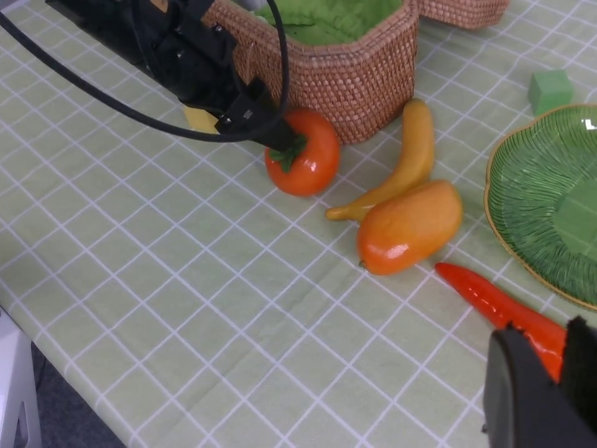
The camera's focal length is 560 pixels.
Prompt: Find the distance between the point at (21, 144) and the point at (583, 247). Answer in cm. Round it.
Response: 65 cm

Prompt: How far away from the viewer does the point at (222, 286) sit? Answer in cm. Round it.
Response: 55 cm

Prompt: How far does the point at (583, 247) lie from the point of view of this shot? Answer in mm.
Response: 526 mm

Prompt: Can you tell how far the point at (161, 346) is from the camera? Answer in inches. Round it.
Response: 20 in

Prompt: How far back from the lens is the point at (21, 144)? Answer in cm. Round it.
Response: 71 cm

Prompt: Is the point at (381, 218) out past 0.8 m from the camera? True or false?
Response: false

